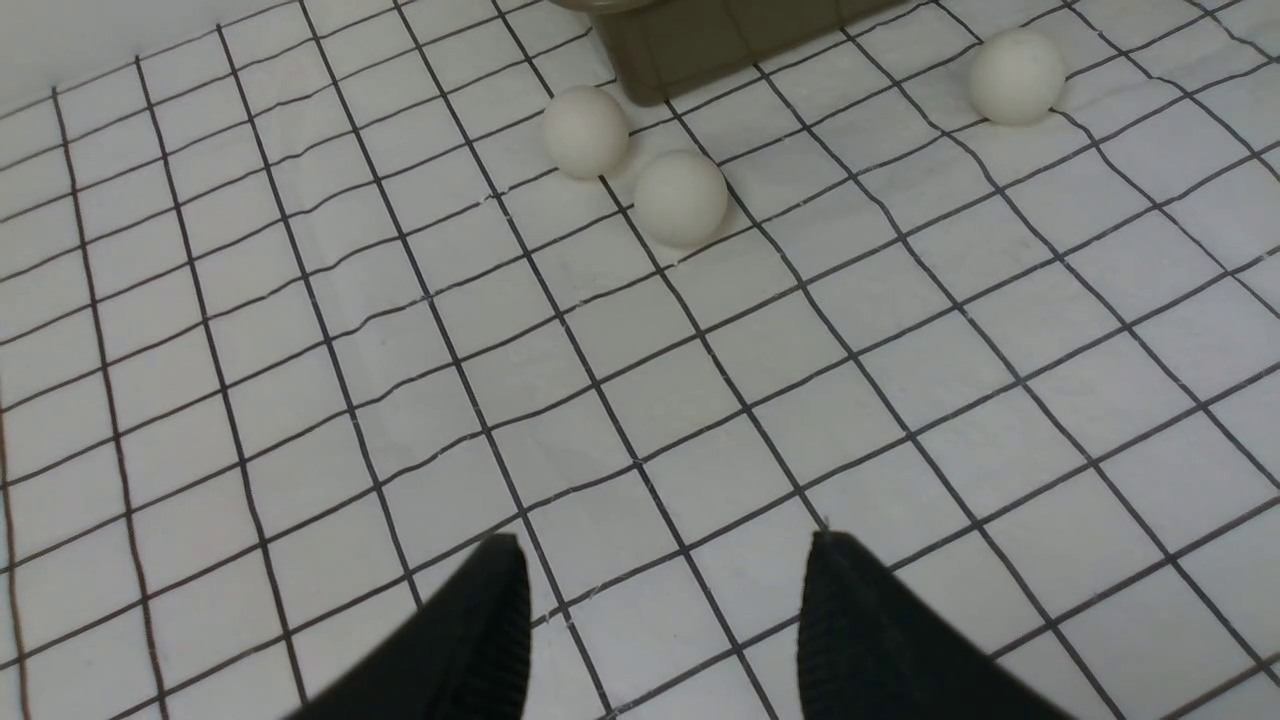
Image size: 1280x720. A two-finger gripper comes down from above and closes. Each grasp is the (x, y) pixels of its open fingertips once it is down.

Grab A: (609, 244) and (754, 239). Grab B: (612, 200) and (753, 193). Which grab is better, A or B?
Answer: B

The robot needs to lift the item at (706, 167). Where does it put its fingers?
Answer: [[620, 204], [747, 218]]

